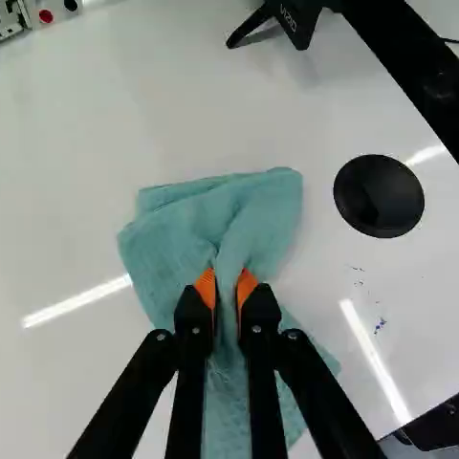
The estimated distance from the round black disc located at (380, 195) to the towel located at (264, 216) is 13 cm.
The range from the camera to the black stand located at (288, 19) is 21 cm.
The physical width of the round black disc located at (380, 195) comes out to 9 cm.
